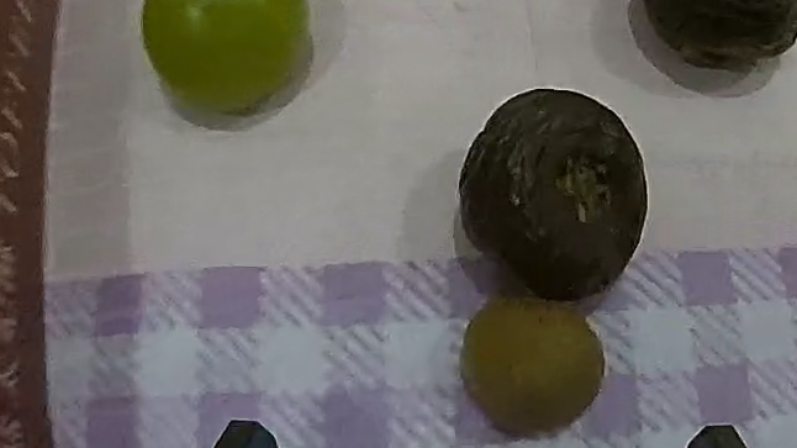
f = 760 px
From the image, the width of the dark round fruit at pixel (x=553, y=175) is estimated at 3.7 centimeters.
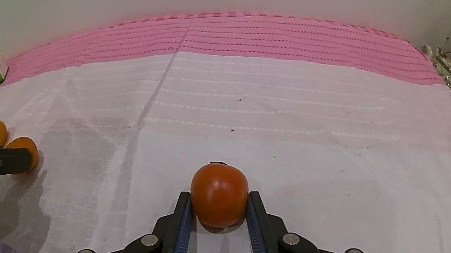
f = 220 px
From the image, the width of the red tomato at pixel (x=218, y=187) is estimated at 2.8 centimeters.
